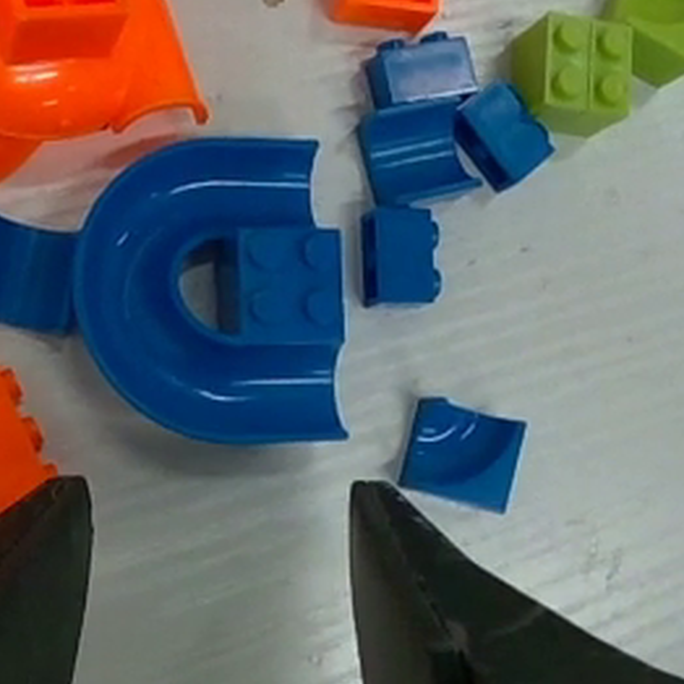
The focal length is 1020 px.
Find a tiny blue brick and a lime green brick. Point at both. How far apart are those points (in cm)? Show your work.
Tiny blue brick: pixel (507, 142), depth ~ 17.0 cm
Lime green brick: pixel (570, 61), depth ~ 16.9 cm
Gap across the image ~ 1.6 cm
Depth gap = 17.0 - 16.9 = 0.1 cm
Straight-line distance = sqrt(gap across the image**2 + depth gap**2) = sqrt(1.6**2 + 0.1**2) = 1.6 cm
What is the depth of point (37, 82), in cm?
14.3
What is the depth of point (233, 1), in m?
0.17
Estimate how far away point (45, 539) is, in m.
0.12
